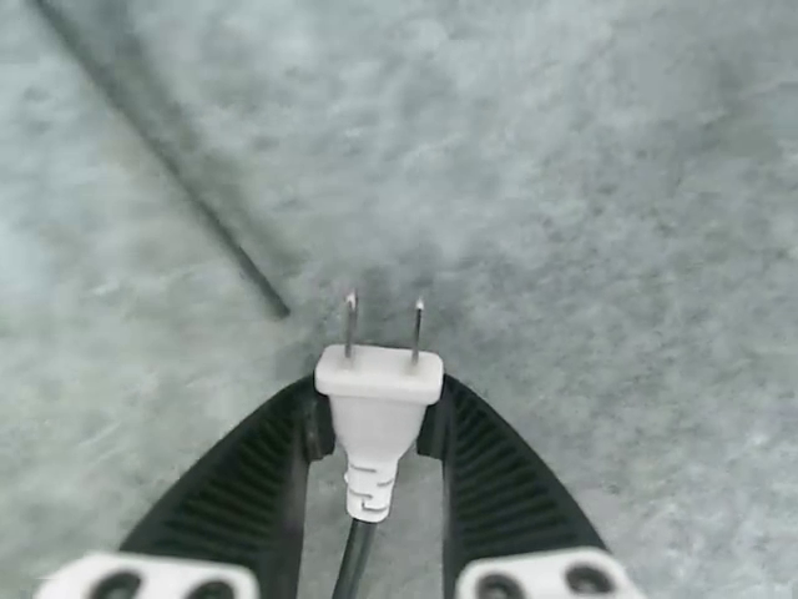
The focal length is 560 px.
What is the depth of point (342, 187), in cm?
10.9
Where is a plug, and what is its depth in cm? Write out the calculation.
Location: (380, 389)
Endpoints: (315, 377), (420, 423)
Apparent span = √((420 - 315)² + (423 - 377)²) = 115 px
Real span ≈ 2.3 cm
Depth = focal length × real span / apparent span = 560 × 2.3 / 115 = 11.2 cm
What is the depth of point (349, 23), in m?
0.099
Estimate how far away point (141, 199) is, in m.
0.106
